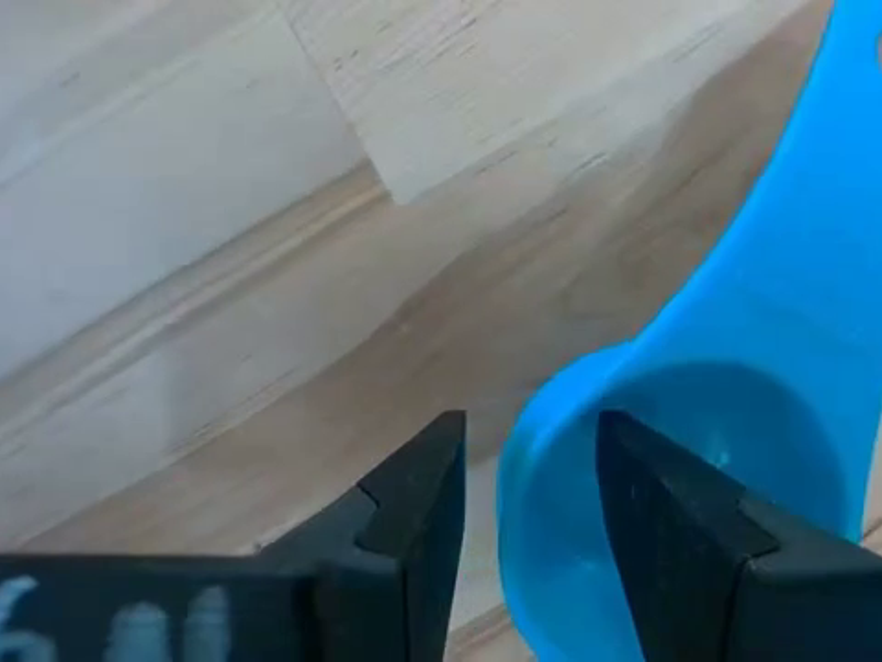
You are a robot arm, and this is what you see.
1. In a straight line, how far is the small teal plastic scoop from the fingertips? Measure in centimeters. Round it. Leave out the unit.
4
